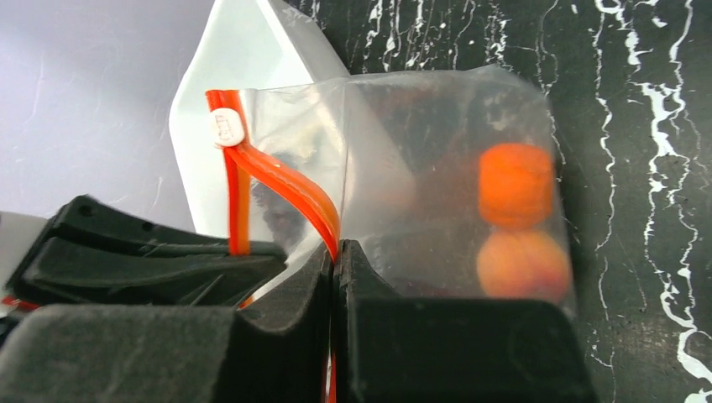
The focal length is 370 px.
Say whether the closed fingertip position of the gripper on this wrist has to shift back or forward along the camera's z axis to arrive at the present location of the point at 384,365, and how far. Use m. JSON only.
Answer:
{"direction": "back", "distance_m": 0.116}

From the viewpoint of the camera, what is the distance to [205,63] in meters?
0.59

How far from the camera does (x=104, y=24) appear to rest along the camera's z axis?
0.63 meters

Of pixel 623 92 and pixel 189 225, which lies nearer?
pixel 623 92

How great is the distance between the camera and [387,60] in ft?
1.60

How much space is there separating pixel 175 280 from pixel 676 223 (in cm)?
35.8

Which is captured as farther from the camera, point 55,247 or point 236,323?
point 55,247

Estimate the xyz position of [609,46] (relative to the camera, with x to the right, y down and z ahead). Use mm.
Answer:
(219, -138, 312)

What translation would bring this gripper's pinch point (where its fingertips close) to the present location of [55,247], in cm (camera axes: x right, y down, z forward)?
(-14.3, 0.4, 3.1)

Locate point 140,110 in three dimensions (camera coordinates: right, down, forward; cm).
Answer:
(-40.3, -17.7, 67.5)

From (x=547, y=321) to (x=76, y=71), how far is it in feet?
2.58

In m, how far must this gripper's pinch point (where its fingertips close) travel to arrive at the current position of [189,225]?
0.68

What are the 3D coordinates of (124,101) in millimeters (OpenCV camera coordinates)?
(-421, -189, 655)

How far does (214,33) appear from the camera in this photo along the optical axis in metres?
0.56

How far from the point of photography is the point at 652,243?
28.9 cm

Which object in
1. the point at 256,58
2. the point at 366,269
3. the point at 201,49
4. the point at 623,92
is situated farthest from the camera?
the point at 256,58

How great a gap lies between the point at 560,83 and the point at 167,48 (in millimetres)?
700

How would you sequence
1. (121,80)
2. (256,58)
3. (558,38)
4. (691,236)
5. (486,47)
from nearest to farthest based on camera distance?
(691,236), (558,38), (486,47), (256,58), (121,80)

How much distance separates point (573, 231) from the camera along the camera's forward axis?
328 millimetres

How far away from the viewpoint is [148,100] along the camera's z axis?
2.244 feet

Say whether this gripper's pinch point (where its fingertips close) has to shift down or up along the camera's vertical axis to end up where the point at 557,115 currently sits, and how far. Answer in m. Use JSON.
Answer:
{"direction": "up", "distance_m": 0.101}

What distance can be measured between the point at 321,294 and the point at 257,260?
0.378 ft

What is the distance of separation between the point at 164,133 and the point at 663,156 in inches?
29.69

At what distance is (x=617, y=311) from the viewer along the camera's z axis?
303mm

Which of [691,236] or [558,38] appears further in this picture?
[558,38]

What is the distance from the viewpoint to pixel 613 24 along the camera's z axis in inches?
12.24

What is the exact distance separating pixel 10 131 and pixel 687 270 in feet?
2.76
